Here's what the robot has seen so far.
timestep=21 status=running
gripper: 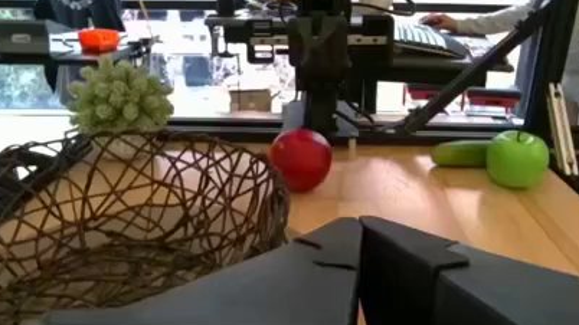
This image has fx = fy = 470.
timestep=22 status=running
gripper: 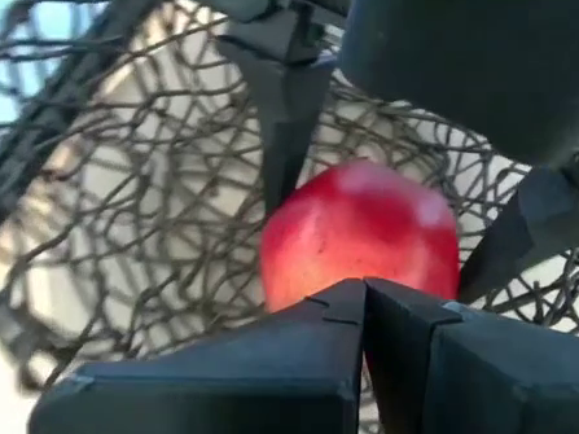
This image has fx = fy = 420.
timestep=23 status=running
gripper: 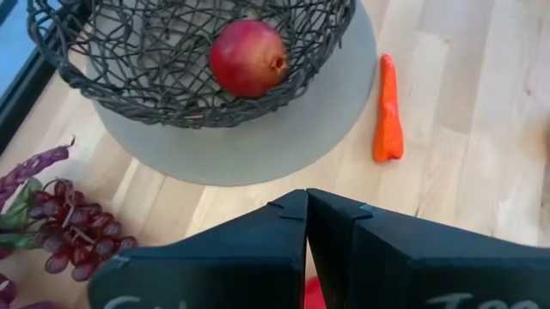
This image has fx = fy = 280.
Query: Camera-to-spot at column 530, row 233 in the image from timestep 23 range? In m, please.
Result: From the lens, the spot at column 530, row 233 in the image from timestep 23 is about 0.317 m away.
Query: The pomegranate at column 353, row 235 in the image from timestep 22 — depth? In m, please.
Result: From the lens, the pomegranate at column 353, row 235 in the image from timestep 22 is about 0.151 m away.
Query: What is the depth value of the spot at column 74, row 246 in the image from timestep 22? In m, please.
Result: The distance from the camera to the spot at column 74, row 246 in the image from timestep 22 is 0.277 m.
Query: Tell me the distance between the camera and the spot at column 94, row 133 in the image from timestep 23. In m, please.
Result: From the lens, the spot at column 94, row 133 in the image from timestep 23 is about 0.338 m away.
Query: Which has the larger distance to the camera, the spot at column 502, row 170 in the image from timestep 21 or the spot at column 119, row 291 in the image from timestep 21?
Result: Measured from the camera, the farther of the spot at column 502, row 170 in the image from timestep 21 and the spot at column 119, row 291 in the image from timestep 21 is the spot at column 502, row 170 in the image from timestep 21.
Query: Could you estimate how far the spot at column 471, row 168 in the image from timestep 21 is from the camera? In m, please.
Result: The spot at column 471, row 168 in the image from timestep 21 lies at roughly 0.688 m from the camera.
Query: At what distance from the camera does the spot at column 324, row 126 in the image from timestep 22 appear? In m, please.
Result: The camera sees the spot at column 324, row 126 in the image from timestep 22 at a depth of 0.321 m.
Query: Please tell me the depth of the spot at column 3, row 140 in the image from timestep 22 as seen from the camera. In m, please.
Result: The estimated depth of the spot at column 3, row 140 in the image from timestep 22 from the camera is 0.291 m.
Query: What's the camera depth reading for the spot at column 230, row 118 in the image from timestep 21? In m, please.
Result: The z-distance from the camera to the spot at column 230, row 118 in the image from timestep 21 is 0.865 m.
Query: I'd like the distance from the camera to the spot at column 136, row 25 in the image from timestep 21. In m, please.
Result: Seen from the camera, the spot at column 136, row 25 in the image from timestep 21 lies at a depth of 3.138 m.
